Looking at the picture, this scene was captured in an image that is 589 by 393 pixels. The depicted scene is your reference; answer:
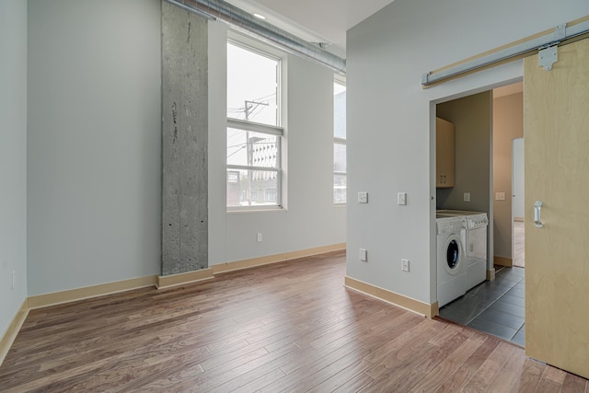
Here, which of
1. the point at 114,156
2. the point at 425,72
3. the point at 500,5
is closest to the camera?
the point at 500,5

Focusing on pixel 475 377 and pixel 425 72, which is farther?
pixel 425 72

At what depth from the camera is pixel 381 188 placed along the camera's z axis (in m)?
3.01

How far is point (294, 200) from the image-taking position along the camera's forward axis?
4.90 metres

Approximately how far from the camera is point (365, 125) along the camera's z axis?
318cm

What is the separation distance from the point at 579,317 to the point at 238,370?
2.25 meters

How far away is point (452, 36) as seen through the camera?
95.9 inches

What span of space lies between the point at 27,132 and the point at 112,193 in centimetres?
95

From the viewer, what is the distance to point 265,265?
14.7ft

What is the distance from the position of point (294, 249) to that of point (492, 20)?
13.0ft

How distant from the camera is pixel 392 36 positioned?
2.91m

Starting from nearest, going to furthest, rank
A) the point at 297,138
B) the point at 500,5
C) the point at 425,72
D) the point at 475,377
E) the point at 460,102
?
the point at 475,377
the point at 500,5
the point at 425,72
the point at 460,102
the point at 297,138

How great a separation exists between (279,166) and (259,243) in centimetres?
139

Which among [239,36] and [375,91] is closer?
[375,91]

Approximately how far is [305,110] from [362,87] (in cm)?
188

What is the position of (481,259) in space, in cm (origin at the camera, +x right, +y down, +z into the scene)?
(244, 82, 354)

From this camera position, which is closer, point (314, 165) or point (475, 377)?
point (475, 377)

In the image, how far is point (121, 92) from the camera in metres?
3.26

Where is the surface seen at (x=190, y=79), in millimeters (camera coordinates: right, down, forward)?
(-1390, -1569, 3646)

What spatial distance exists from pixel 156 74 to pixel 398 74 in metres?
2.95

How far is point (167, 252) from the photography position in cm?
353

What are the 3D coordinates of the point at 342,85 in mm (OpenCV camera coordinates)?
(1032, -2377, 5801)

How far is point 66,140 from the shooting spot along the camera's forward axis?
2.96 metres
